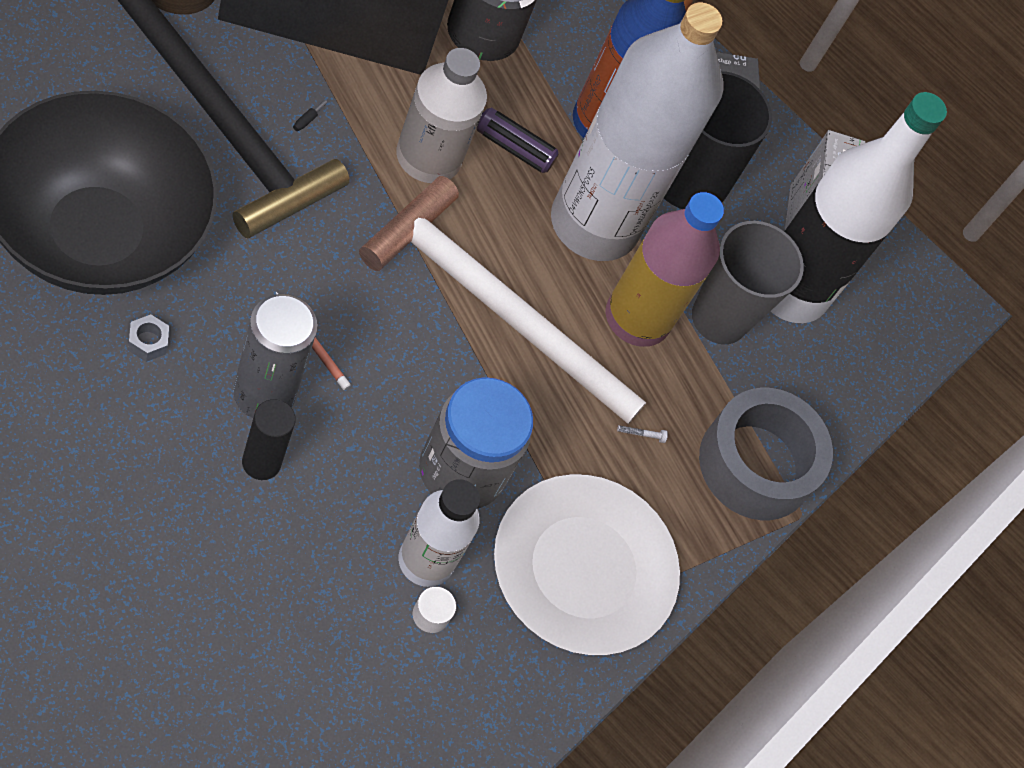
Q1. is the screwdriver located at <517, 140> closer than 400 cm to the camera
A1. Yes.

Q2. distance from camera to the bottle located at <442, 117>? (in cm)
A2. Roughly 163 cm.

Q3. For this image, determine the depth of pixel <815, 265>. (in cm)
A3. Roughly 167 cm.

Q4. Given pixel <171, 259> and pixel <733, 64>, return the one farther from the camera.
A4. Pixel <733, 64>.

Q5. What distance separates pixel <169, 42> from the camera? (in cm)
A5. Roughly 169 cm.

